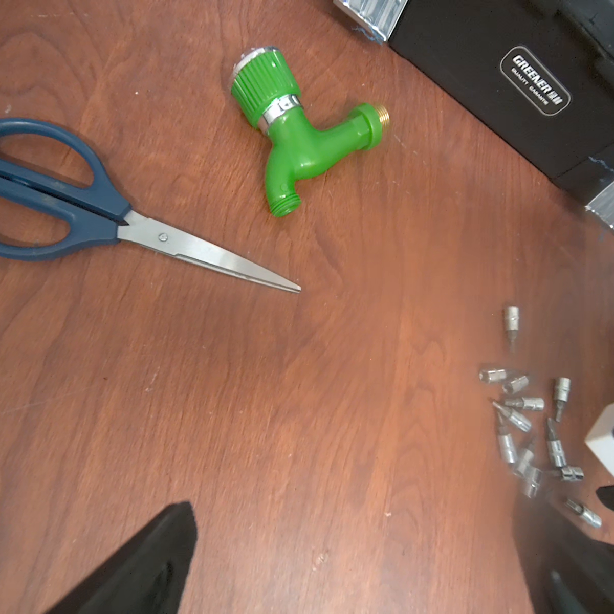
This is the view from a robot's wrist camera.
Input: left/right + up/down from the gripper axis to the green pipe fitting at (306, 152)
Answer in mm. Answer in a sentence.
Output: To center the green pipe fitting at (306, 152) on the tool axis, the gripper moves 32 mm left and 77 mm up.
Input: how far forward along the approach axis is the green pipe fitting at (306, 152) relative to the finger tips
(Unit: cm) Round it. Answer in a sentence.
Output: The approach depth from the fingertips to the green pipe fitting at (306, 152) is about 17 cm.
